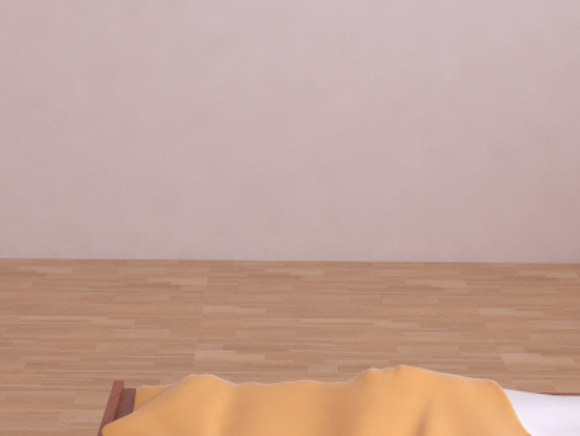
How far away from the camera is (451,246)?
162 inches

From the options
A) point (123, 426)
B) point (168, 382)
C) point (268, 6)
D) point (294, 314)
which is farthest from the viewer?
point (268, 6)

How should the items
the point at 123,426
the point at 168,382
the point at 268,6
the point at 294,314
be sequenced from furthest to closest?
the point at 268,6
the point at 294,314
the point at 168,382
the point at 123,426

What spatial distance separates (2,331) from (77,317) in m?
0.23

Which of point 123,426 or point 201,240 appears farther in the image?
point 201,240

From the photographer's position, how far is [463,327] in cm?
353

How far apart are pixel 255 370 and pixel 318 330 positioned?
349 mm

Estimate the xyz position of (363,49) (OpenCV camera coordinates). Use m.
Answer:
(0.23, -0.53, 3.95)

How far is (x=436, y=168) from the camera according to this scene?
13.3 feet

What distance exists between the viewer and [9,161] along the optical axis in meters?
4.03

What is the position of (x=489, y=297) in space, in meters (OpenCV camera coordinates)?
(0.60, 0.24, 3.79)

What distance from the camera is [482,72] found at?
3.97 meters

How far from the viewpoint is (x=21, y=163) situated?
159 inches

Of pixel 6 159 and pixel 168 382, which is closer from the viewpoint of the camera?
pixel 168 382

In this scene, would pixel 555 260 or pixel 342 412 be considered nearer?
pixel 342 412

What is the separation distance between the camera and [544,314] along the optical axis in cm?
365

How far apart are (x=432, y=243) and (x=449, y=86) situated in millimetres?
521

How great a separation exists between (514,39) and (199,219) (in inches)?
45.6

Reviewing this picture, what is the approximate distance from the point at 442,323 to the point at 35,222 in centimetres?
141

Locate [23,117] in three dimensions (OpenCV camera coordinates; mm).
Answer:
(-863, -326, 3989)

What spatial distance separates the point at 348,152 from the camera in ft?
13.2

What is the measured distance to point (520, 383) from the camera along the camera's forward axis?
3.15m

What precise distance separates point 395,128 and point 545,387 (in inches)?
46.4
